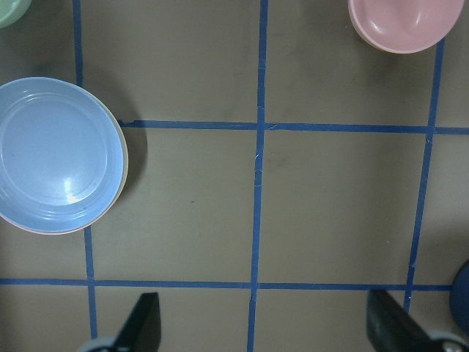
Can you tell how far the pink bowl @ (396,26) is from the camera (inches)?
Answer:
~17.3in
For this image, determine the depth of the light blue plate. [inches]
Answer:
~18.5in
